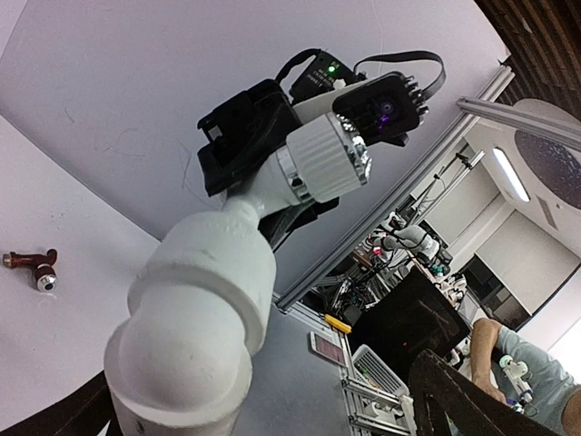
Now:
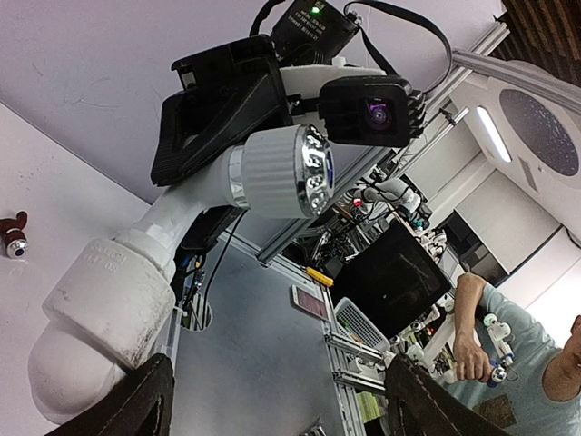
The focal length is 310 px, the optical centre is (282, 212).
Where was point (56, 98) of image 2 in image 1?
[87, 144]
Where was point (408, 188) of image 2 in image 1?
[427, 235]
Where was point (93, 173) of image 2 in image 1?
[120, 218]
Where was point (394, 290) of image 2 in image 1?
[413, 336]
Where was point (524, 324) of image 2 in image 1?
[541, 363]
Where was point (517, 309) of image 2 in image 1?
[534, 349]
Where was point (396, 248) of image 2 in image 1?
[415, 295]
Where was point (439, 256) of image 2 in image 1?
[460, 301]
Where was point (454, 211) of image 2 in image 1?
[474, 255]
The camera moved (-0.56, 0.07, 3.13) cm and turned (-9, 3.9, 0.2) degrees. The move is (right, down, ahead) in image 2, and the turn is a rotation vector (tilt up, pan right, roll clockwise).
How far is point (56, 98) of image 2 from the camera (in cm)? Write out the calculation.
Match in image 1: (87, 144)
Lens distortion: too large to triangulate
Depth by eye ≈ 53.0 cm
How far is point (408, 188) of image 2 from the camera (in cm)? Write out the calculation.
Match in image 1: (427, 235)
Lens distortion: too large to triangulate
Depth by eye ≈ 187.3 cm
